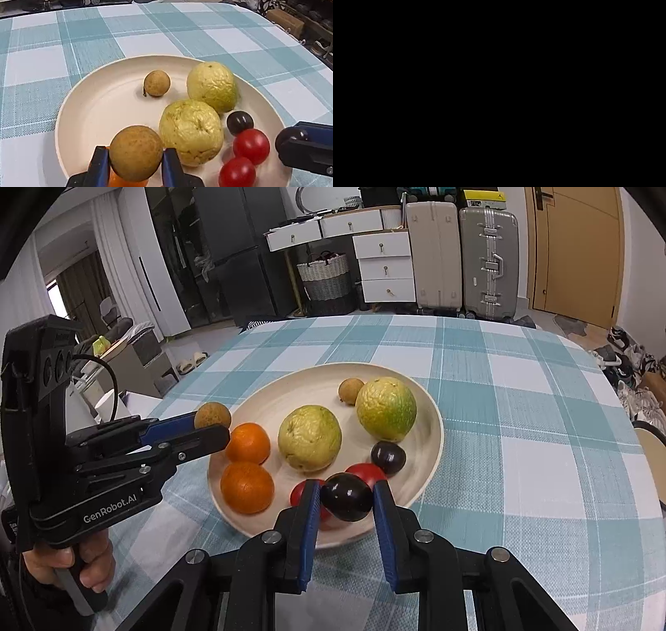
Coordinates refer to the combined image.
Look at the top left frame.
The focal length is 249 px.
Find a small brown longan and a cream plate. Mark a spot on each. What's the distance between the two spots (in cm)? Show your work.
Small brown longan: at (156, 82), depth ≈ 26.4 cm
Cream plate: at (82, 104), depth ≈ 24.2 cm
Gap across the image ≈ 7.8 cm
Depth gap = 26.4 - 24.2 = 2.2 cm
Distance = sqrt(gap across the image^2 + depth gap^2) = sqrt(7.8^2 + 2.2^2) = 8.1 cm
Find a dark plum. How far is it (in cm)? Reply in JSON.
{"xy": [239, 122], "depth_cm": 22.7}
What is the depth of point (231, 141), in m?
0.234
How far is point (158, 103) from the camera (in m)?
0.271
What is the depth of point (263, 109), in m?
0.244
